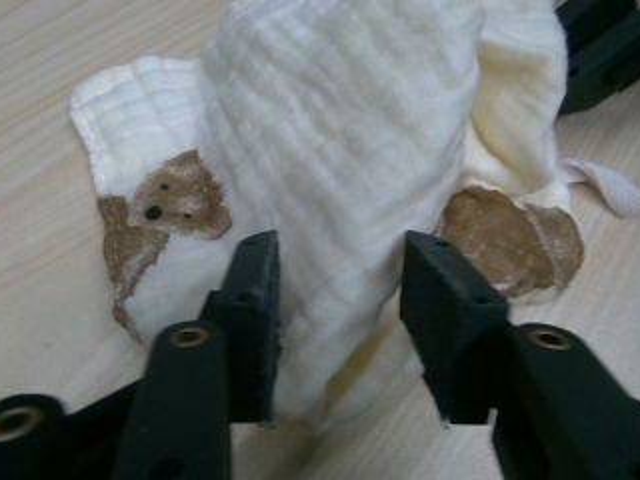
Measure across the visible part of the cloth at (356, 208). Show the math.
Physical size ≈ 15.0 cm
Endpoints: (105, 232), (567, 188)
Apparent size = √((567 - 105)² + (232 - 188)²) = 464 px
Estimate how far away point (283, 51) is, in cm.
11.3
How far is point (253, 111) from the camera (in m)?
0.119
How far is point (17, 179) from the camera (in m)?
0.141
